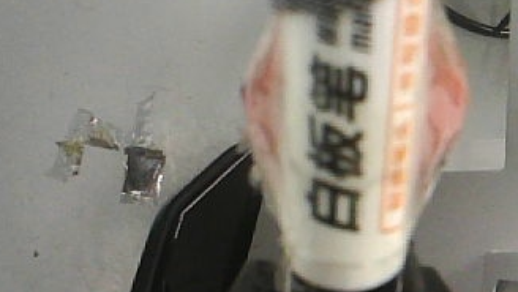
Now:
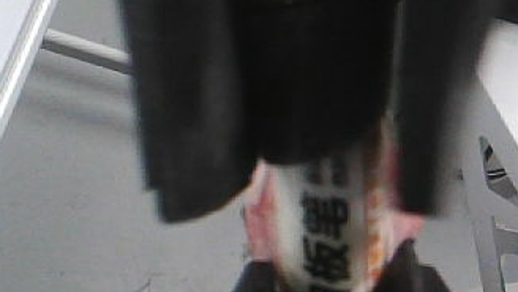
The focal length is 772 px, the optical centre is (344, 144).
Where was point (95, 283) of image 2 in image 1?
[97, 88]
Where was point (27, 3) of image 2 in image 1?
out of view
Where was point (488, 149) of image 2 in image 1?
out of view
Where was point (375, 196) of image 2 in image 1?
moved
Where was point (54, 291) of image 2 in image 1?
[55, 90]
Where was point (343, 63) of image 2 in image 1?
moved
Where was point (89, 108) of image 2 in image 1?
out of view
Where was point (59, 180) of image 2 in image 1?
out of view
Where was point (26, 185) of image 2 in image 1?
out of view
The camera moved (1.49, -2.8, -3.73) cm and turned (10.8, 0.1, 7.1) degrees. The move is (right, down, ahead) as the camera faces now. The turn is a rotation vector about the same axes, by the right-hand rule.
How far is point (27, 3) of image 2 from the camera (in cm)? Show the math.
Same point in image 1: out of view, so can't triangulate
Depth: about 45.4 cm
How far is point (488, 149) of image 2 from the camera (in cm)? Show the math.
Same point in image 1: out of view, so can't triangulate
Depth: about 50.4 cm
